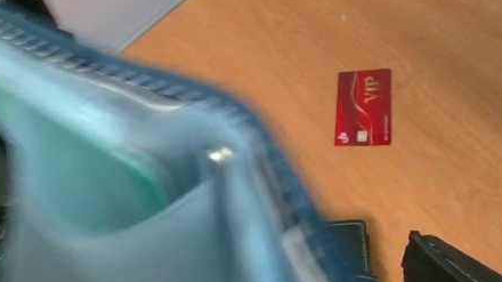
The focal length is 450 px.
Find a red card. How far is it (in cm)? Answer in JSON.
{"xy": [365, 91], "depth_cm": 45.4}
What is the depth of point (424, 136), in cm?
40.8
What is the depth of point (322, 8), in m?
0.53
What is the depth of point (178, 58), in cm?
58.5
